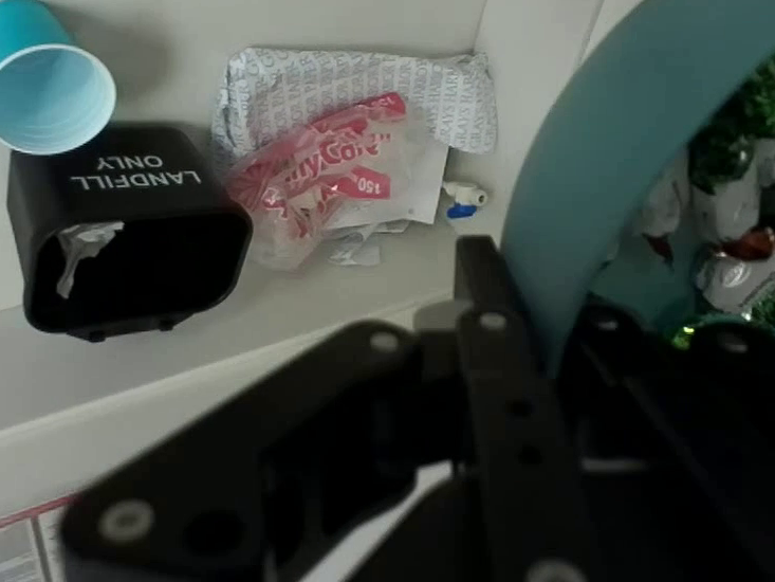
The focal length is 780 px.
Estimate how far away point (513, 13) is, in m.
0.883
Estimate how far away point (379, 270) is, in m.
0.980
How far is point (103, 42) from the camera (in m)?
0.713
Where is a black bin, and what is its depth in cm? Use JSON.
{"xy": [134, 181], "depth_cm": 68.1}
